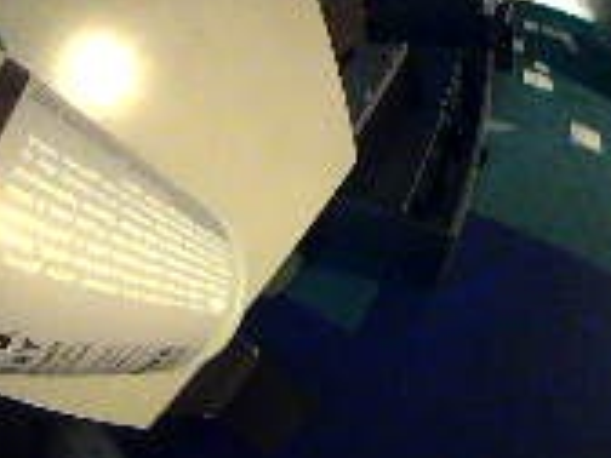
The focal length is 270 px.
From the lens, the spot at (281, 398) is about 1.261 metres away.
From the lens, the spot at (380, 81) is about 1.625 metres away.
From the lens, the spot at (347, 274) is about 1.558 metres away.
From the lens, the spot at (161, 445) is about 1.259 metres away.
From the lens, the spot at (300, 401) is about 1.232 metres away.
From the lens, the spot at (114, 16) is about 0.199 metres away.
